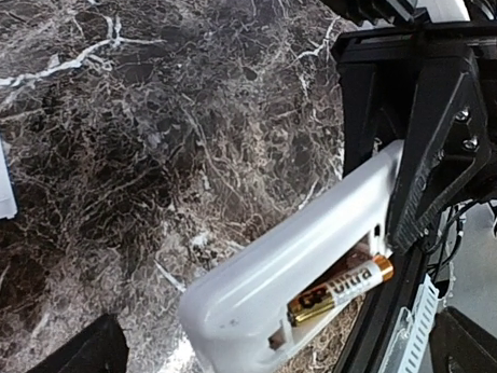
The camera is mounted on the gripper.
* **the battery at (356, 281) horizontal side vs hand:** Right
* **camera-to-battery at (356, 281) distance:** 123 millimetres
